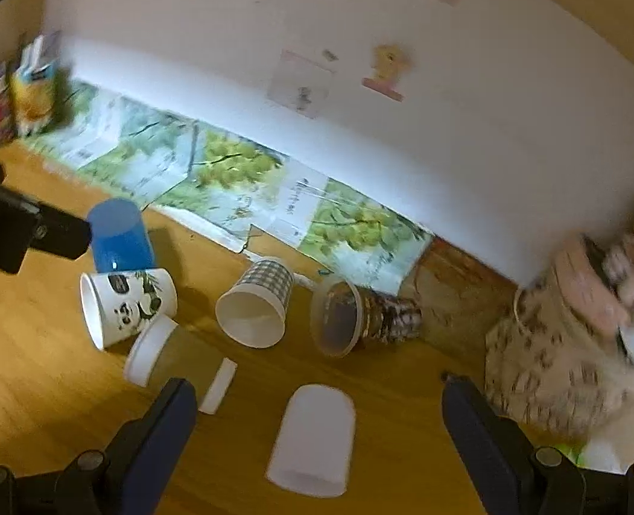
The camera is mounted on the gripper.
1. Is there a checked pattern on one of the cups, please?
Yes, there is.
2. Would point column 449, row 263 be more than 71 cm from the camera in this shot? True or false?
false
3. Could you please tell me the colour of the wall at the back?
The wall is white.
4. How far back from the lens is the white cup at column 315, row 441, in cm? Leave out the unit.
26.8
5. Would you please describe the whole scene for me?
Several cups in different designs are lying or standing on a wooden surface, with dark gripper fingers showing at the bottom edge. Behind them, pictures of green foliage run along the base of a wall that has small stickers on it. A patterned fabric bag or basket sits on the right, and some containers stand at the far left.
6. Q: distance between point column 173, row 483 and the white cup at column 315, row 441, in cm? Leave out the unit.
12.4
